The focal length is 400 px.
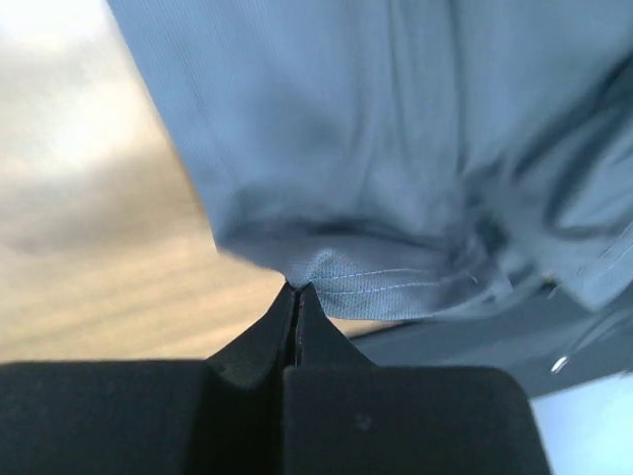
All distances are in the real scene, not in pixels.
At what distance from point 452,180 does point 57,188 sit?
16.7 cm

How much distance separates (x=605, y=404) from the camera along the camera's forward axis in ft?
1.162

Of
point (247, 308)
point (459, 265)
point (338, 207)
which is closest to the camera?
point (338, 207)

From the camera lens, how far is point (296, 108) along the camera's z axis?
0.464 ft

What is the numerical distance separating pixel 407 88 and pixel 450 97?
21 mm

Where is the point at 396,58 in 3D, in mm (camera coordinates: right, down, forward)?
(29, -65, 145)

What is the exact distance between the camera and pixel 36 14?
12.8 centimetres

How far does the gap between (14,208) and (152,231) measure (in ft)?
0.175

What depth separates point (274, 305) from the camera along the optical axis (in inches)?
4.70

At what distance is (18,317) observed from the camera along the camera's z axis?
0.622 ft

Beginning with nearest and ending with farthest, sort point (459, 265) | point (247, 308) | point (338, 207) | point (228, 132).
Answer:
point (228, 132) < point (338, 207) < point (459, 265) < point (247, 308)

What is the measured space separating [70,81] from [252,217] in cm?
8.0

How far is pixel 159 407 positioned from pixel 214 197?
123 mm

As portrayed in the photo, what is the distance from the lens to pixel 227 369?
0.072m

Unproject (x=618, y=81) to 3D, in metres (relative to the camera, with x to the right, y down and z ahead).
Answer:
(0.133, -0.069, 0.175)

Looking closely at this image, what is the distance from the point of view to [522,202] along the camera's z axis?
7.16 inches

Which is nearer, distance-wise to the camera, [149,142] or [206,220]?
[149,142]

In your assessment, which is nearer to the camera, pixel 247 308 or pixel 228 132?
pixel 228 132

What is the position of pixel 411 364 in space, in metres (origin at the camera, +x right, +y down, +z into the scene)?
(0.063, 0.085, 0.264)

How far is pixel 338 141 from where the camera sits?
15.6cm

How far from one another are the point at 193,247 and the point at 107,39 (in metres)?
0.090

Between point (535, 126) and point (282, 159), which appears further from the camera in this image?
point (535, 126)

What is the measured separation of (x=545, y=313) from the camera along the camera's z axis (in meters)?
0.263
